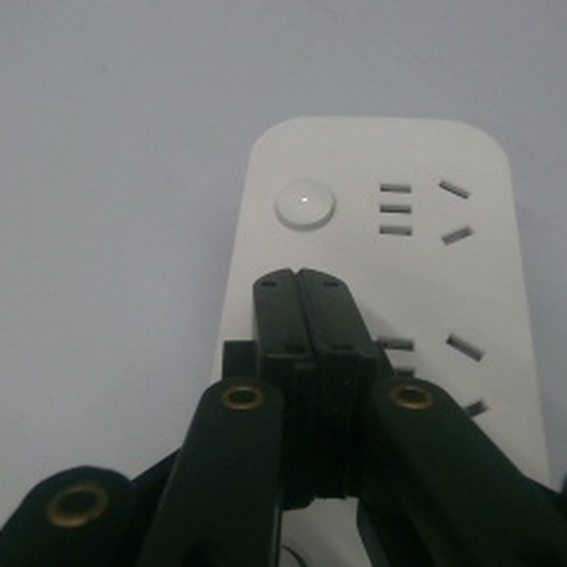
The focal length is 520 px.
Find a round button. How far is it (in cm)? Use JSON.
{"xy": [305, 201], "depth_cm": 12.8}
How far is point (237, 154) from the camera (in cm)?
18.2
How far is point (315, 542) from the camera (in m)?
0.08
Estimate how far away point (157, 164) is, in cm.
18.3
